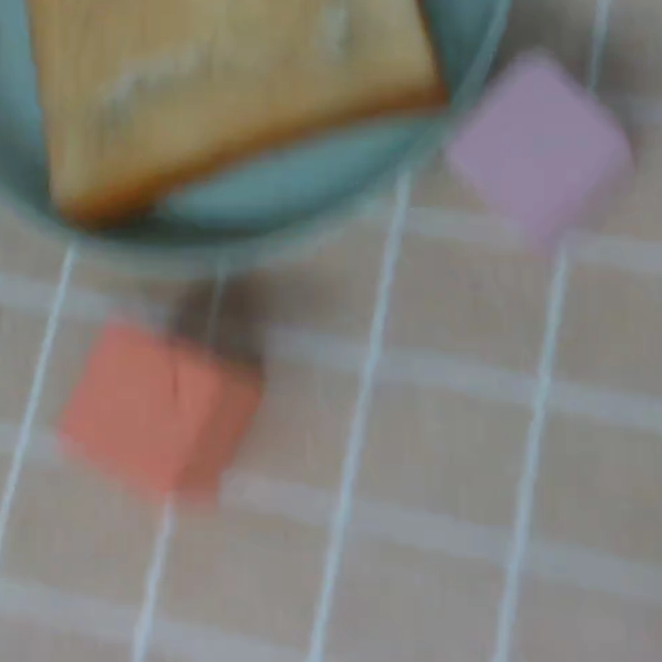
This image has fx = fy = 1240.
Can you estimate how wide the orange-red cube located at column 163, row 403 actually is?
0.046m.

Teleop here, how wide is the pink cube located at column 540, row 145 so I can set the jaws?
0.039m.

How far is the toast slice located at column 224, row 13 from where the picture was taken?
0.356m.

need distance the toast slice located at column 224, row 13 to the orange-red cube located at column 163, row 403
0.113m.

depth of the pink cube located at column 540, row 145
0.317m.

